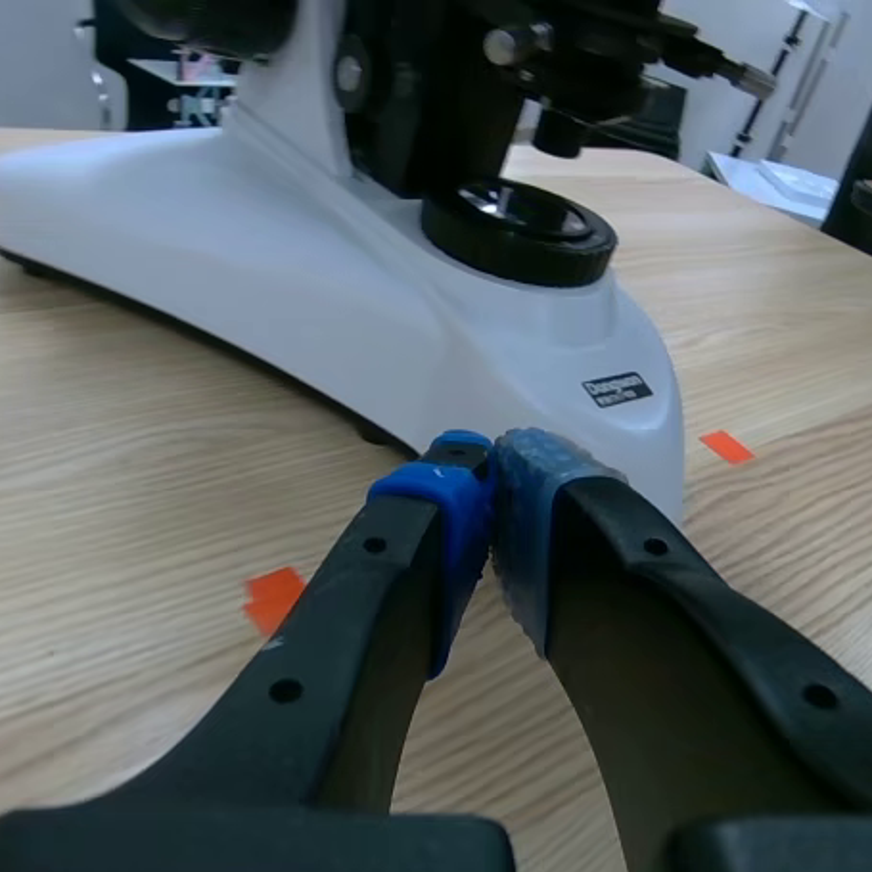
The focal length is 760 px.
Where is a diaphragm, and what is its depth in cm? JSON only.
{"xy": [533, 230], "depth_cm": 22.4}
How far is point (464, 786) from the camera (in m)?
0.173
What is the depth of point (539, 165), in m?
0.624
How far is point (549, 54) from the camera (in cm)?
19.6
